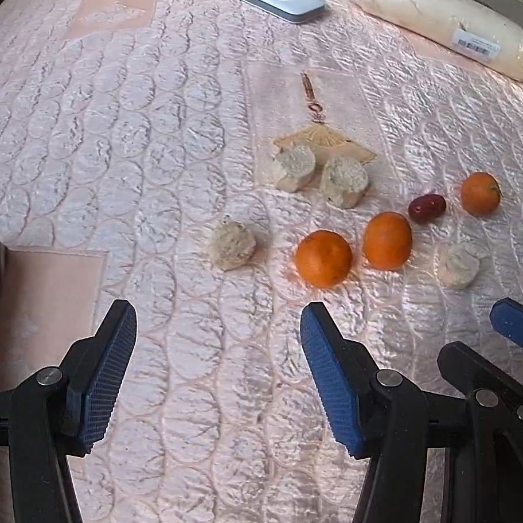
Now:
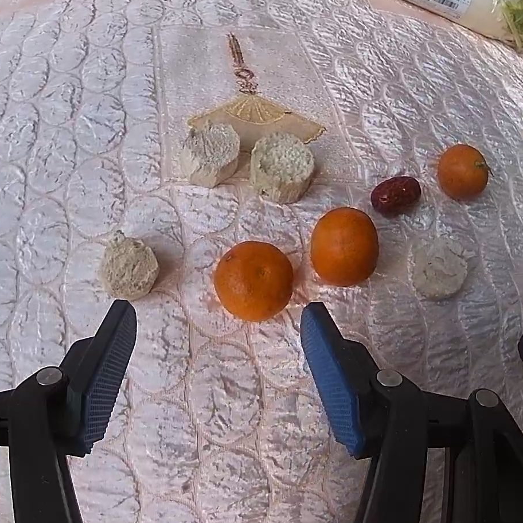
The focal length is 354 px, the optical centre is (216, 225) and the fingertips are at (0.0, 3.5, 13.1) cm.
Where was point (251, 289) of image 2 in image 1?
[323, 261]
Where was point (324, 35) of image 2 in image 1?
[377, 78]
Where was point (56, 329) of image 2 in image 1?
[168, 288]
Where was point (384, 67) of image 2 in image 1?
[424, 107]
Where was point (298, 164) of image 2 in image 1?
[357, 179]
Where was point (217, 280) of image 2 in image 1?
[295, 258]
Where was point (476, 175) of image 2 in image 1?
[490, 197]
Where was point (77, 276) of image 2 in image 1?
[186, 249]
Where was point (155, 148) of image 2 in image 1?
[249, 159]
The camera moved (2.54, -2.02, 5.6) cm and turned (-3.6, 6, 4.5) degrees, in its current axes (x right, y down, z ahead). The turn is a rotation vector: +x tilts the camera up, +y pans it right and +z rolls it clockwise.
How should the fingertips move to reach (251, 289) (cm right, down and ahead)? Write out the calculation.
In image 1: (323, 261)
Lens distortion: small
Corrected for the turn = (323, 261) rotated by (3.6, -6, -4.5) degrees = (285, 231)
Disparity in y = 231 - 289 = -58 px
Pixels from centre = 231 - 225 = 6 px
Depth = (focal length · move down - pixels from centre · move ahead) / disparity = (354 · (-2.02) - 6 · 5.6) / (-58) = (-715.08 - 33.6) / (-58) = -748.68 / (-58) = 12.9 cm
Right of the camera = (x - centre x) · depth / focal length = (251 - 216) · 12.9 / 354 = 1.3 cm
Down from the camera = (y - centre y) · depth / focal length = (289 - 225) · 12.9 / 354 = 2.3 cm
Offset = (right, down, depth) - fingertips = (1.3, 2.3, 12.9) - (0.0, 3.5, 13.1) = (1.3, -1.2, -0.2) cm
Between the fingers? maybe
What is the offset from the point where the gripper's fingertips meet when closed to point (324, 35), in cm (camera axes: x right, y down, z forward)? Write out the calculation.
In image 1: (377, 78)
Lens distortion: noticeable, but triangulation still works here
Corrected for the turn = (377, 78) rotated by (3.6, -6, -4.5) degrees = (326, 47)
Disparity in y = 47 - 35 = 12 px
Pixels from centre = 47 - 225 = -178 px
Depth = (focal length · move down - pixels from centre · move ahead) / disparity = (354 · (-2.02) - (-178) · 5.6) / 12 = (-715.08 - (-996.8)) / 12 = 281.72 / 12 = 23.5 cm
Right of the camera ≈ 8.3 cm
Down from the camera ≈ -14.6 cm
Offset = (right, down, depth) - fingertips = (8.3, -14.6, 23.5) - (0.0, 3.5, 13.1) = (8.3, -18.1, 10.4) cm
Between the fingers? no
